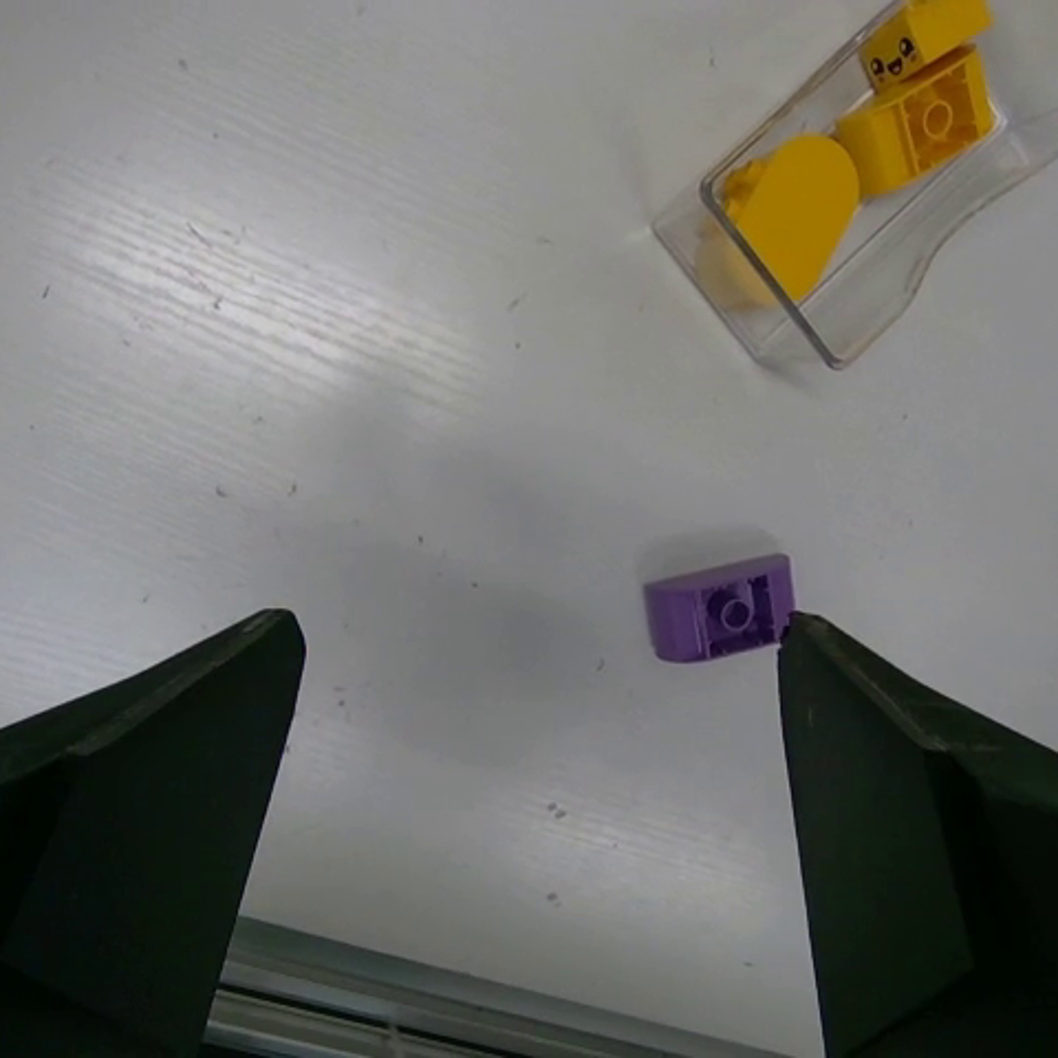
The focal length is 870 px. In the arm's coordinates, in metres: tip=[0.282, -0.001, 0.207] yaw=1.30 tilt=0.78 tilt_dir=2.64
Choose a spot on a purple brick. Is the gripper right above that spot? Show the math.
Purple brick: at (721, 611)
Going straight down, the gripper lands at: (428, 517)
Offset right in the picture ≈ 0.115 m
Offset up in the picture ≈ -0.038 m
Picture right, in the arm's axes = (cos(yaw), sin(yaw)) = (cos(1.30), sin(1.30)) = (0.267, 0.964)
Picture up, in the arm's axes = (-sin(yaw), cos(yaw)) = (-0.964, 0.267)
Move = offset right · picture right + offset up · picture up = 0.115 · (0.267, 0.964) + (-0.038) · (-0.964, 0.267) = (0.067, 0.101) m
Goal = tip + move = (0.282, -0.001) + (0.067, 0.101) = (0.349, 0.100) m
Length of the move = √(0.067² + 0.101²) = 0.121 m
Lined up (within 0.02 m)? 0.121 ≥ 0.02, so no
